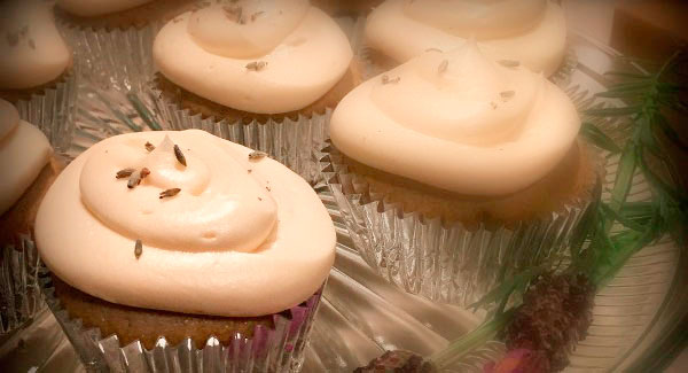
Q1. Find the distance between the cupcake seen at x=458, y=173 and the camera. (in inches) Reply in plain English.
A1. The range from the camera to the cupcake seen at x=458, y=173 is 10.3 inches.

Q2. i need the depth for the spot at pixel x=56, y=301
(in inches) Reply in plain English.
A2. The spot at pixel x=56, y=301 sits 9.7 inches from the camera.

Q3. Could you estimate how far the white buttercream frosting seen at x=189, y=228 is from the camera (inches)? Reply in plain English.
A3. The white buttercream frosting seen at x=189, y=228 sits 9.2 inches from the camera.

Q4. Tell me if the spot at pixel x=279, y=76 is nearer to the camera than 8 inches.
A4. No.

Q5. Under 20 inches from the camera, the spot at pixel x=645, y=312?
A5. Yes.

